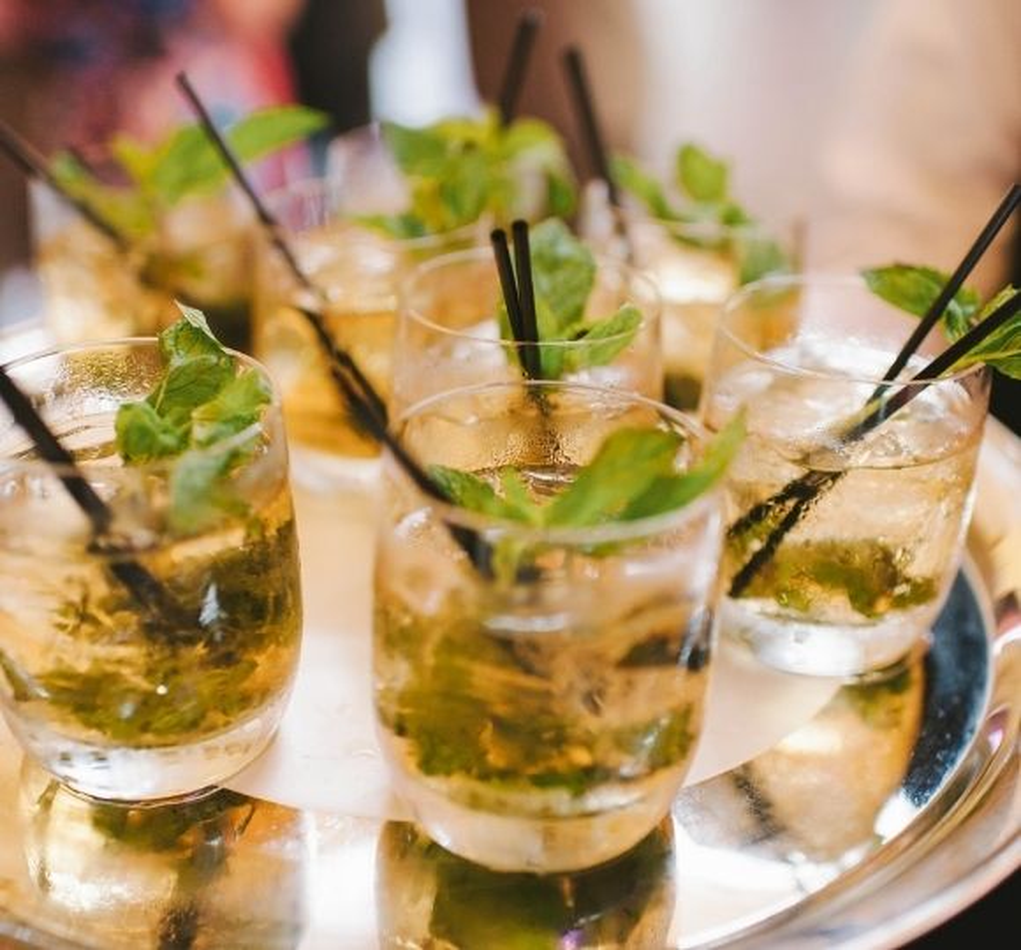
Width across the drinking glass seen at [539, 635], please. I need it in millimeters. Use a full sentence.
The width across the drinking glass seen at [539, 635] works out to 69 mm.
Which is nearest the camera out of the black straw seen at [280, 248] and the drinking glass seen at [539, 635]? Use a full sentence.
Comparing the black straw seen at [280, 248] with the drinking glass seen at [539, 635], the nearer to the camera is the drinking glass.
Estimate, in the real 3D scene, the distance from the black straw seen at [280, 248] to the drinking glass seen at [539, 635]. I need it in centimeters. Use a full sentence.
The distance from the black straw seen at [280, 248] to the drinking glass seen at [539, 635] is 23.4 cm.
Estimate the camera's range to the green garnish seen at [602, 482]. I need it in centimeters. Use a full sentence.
From where the picture was taken, the green garnish seen at [602, 482] is about 40.2 cm away.
